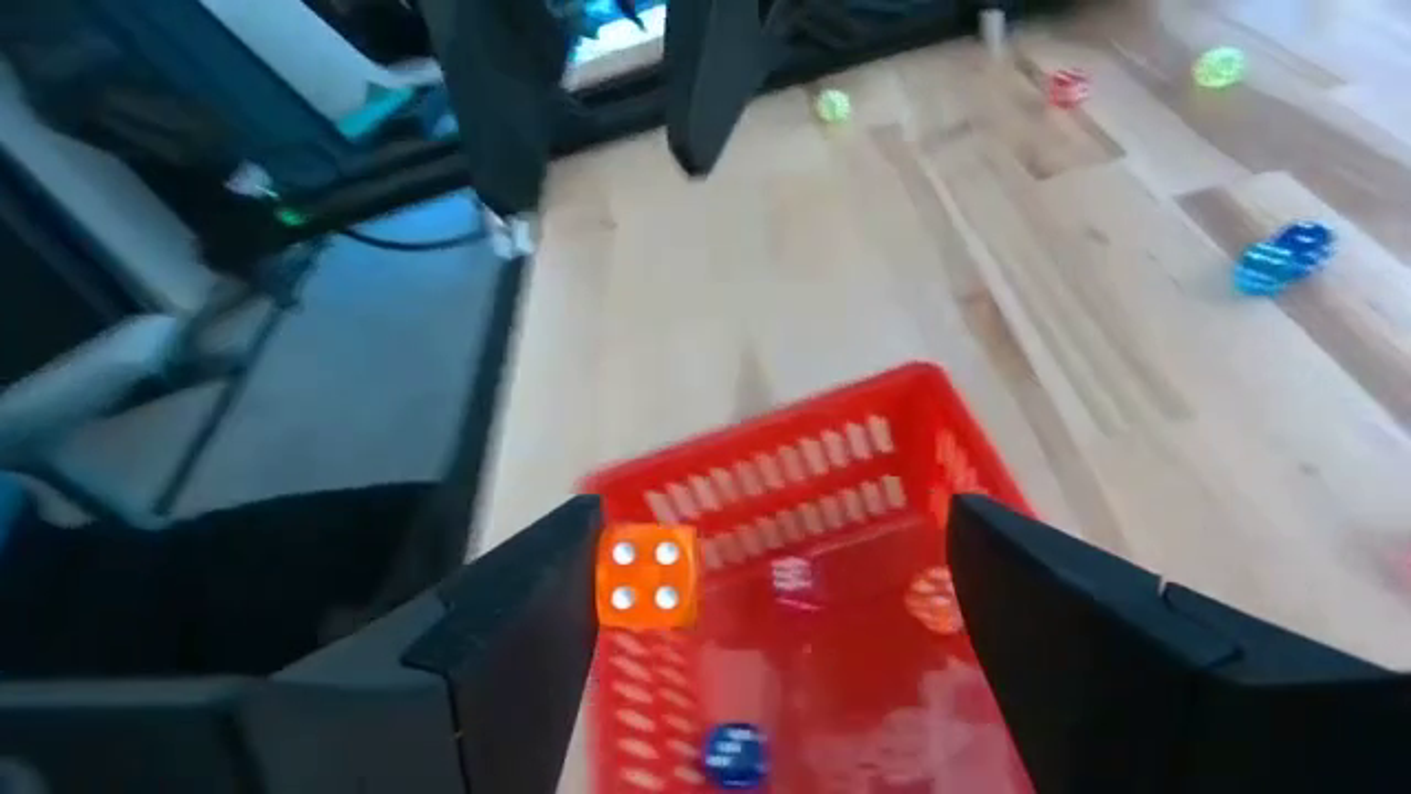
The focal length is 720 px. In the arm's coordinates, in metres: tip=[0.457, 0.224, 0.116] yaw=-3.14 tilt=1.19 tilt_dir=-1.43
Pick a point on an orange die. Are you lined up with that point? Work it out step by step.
Orange die: at (644, 578)
Spot straight below the gripper: (907, 776)
Error right in the picture ≈ -0.022 m
Error up in the picture ≈ -0.009 m (measured in the arm's xy plane; from this camera angle, the point appears above the landing spot)
Picture right, in the arm's axes = (cos(yaw), sin(yaw)) = (cos(-3.14), sin(-3.14)) = (-1.000, -0.002)
Picture up, in the arm's axes = (-sin(yaw), cos(yaw)) = (0.002, -1.000)
Move = error right × picture right + error up × picture up = -0.022 × (-1.000, -0.002) + (-0.009) × (0.002, -1.000) = (0.022, 0.009) m
New position = tip + move = (0.457, 0.224) + (0.022, 0.009) = (0.479, 0.233) m
Length of the move = √(0.022² + 0.009²) = 0.024 m
Lined up (within 0.02 m)? 0.024 ≥ 0.02, so no
